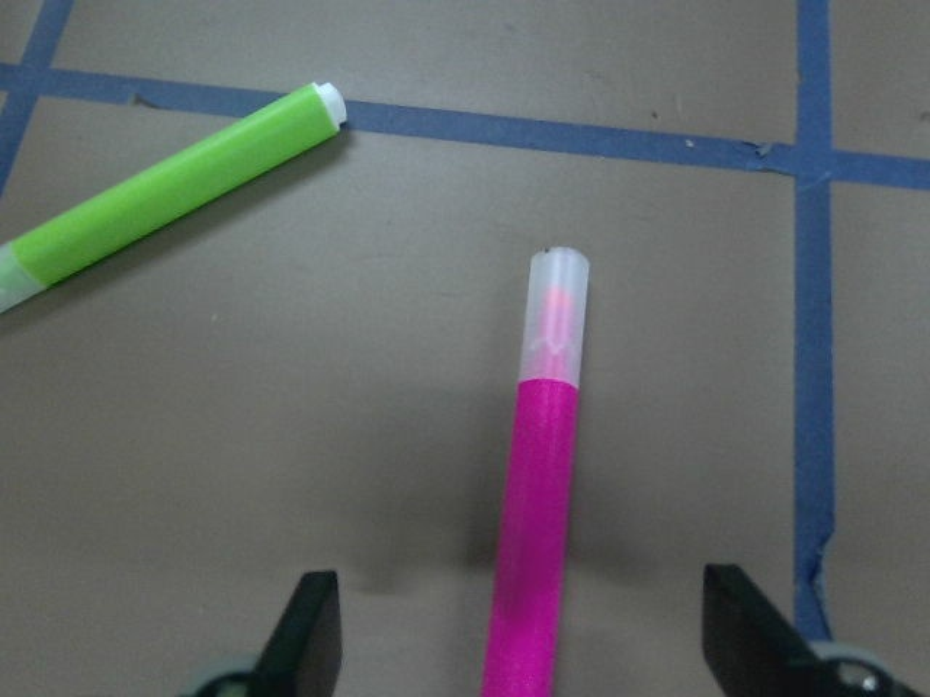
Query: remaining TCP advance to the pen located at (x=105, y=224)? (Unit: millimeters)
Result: 33 millimeters more.
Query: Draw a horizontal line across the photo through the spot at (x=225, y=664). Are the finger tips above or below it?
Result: The finger tips appear above the spot at (x=225, y=664) in the photo.
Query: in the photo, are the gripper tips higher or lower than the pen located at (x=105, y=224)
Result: In the photo, the gripper tips appear lower than the pen located at (x=105, y=224).
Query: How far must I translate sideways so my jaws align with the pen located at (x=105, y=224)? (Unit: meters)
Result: Approximately 0.111 meters left.
